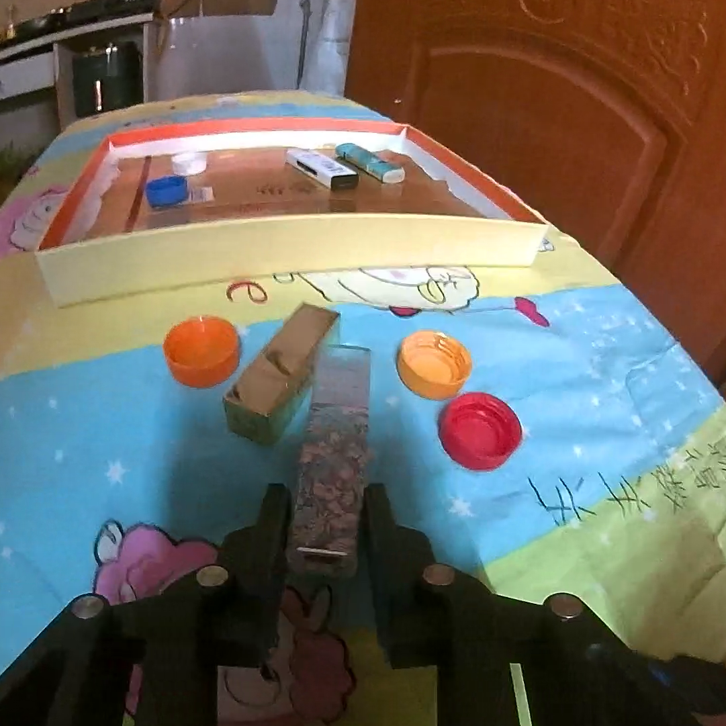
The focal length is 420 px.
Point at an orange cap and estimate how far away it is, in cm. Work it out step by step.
Location: (200, 348)
Endpoints: (167, 363), (239, 339)
Span in the image = √((239 − 167)² + (363 − 339)²) = 76 px
Actual span ≈ 3.0 cm
Depth = focal length × actual span / span in the image = 420 × 3.0 / 76 = 16.6 cm
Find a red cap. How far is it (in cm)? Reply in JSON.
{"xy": [479, 430], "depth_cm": 15.2}
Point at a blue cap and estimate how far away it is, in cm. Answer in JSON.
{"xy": [162, 191], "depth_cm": 24.2}
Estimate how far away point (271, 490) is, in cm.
11.5
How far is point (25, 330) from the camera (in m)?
0.166
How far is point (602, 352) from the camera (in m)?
0.205
